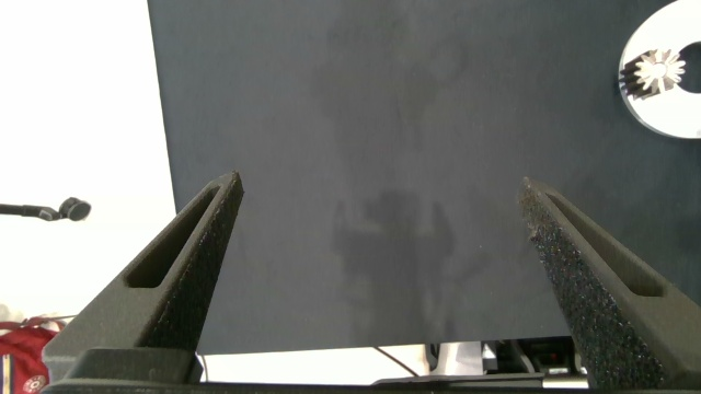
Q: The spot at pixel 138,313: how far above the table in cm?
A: 34.9 cm.
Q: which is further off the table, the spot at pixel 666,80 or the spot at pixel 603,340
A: The spot at pixel 603,340.
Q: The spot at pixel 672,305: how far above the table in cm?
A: 33.1 cm.
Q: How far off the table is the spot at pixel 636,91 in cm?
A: 1.6 cm.
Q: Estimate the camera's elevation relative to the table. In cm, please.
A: 41.1 cm.
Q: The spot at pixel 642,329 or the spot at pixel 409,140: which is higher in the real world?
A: The spot at pixel 642,329.
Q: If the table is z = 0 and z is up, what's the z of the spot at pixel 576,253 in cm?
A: 31.7 cm.
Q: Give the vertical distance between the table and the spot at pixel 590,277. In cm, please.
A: 32.2 cm.
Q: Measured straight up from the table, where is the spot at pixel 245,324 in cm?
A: 0.0 cm.
